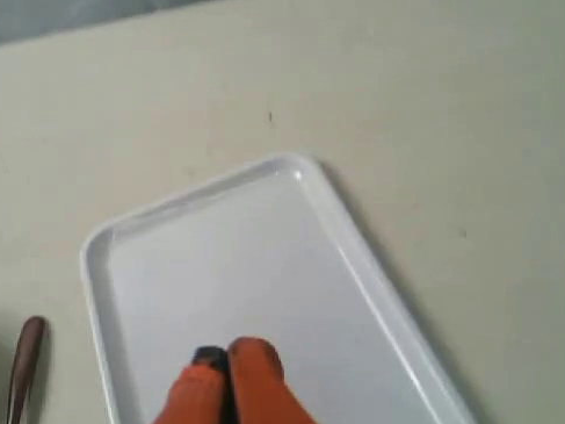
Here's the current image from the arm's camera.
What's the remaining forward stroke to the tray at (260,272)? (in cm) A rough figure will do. 27 cm.
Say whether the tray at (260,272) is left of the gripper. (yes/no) No.
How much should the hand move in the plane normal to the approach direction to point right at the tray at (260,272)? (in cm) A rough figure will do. Right by 3 cm; down by 9 cm.
